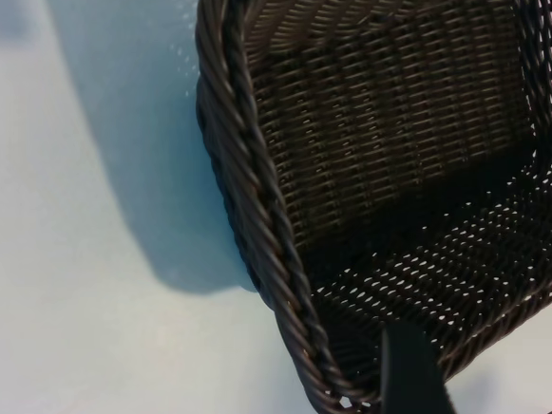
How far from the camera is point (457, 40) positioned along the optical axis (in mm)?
299

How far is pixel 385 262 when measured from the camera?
0.959ft

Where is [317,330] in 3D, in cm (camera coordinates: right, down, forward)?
(1.7, 4.9, 19.8)

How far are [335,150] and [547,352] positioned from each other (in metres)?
0.315

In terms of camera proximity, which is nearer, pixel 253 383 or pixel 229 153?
pixel 229 153

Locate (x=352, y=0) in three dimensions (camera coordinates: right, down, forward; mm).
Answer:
(36, -97, 229)

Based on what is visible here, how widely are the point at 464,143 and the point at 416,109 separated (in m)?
0.045

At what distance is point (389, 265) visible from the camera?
11.43 inches

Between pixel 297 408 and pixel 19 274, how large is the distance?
0.189 m

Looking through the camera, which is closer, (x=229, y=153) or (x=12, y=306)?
(x=229, y=153)

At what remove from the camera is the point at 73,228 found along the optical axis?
9.02 inches

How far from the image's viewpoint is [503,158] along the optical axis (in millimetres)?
330

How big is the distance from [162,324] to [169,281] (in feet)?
0.076

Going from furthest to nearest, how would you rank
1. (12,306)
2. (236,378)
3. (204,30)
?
(236,378)
(12,306)
(204,30)

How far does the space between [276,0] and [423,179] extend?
0.162m

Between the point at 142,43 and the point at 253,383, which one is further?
the point at 253,383

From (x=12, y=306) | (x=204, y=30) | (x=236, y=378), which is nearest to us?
(x=204, y=30)

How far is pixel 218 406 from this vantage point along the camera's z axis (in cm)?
29.0

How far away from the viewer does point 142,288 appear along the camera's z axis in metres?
0.253

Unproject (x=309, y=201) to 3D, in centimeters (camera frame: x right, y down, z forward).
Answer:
(1.9, -0.3, 27.5)

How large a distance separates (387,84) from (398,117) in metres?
0.021

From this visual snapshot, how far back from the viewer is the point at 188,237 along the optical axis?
0.260 metres

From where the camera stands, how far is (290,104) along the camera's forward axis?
26.0cm
